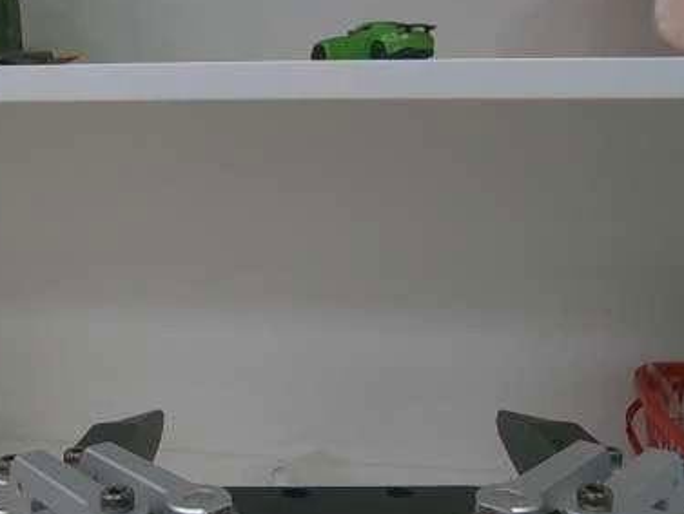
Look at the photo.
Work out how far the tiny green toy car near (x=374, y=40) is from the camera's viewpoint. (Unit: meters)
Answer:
The depth is 0.415 meters.
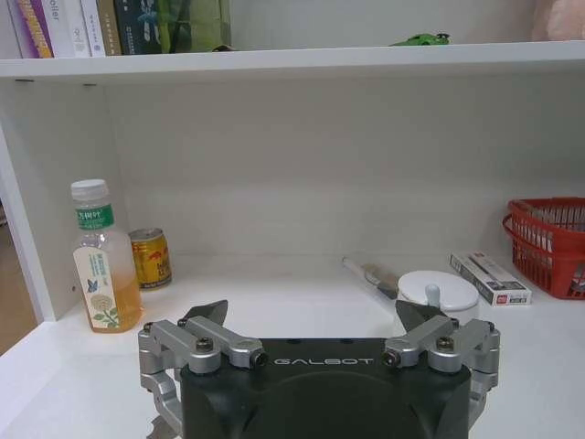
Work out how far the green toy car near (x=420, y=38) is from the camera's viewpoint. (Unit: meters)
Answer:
The depth is 0.449 meters.
